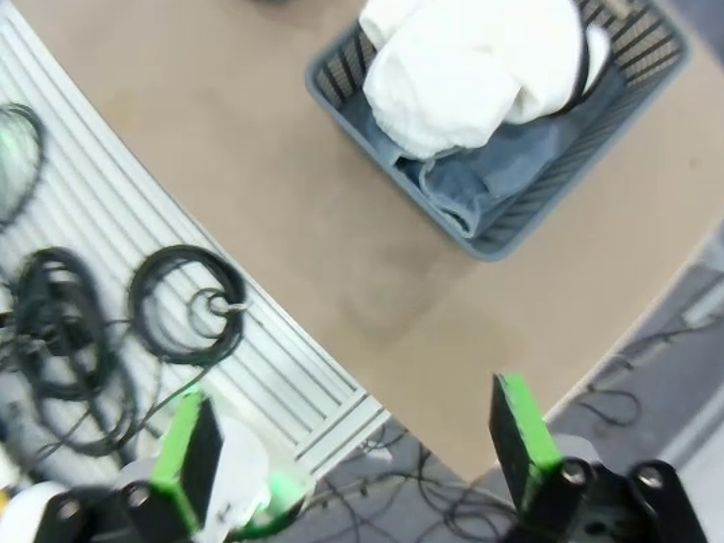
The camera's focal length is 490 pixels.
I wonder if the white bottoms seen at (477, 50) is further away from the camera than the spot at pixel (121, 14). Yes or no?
no

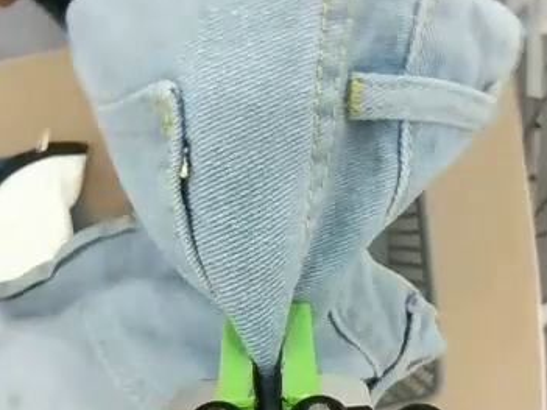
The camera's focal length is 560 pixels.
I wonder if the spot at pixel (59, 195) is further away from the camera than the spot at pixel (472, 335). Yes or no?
no

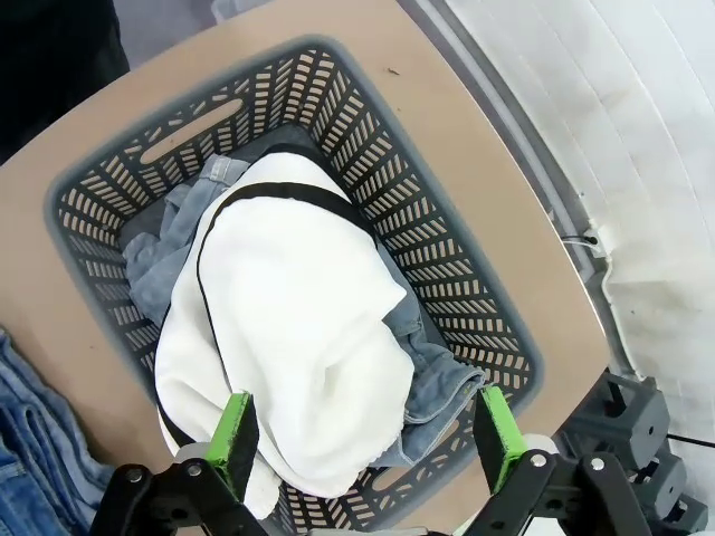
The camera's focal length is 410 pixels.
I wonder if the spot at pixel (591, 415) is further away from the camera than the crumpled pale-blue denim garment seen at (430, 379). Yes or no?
yes

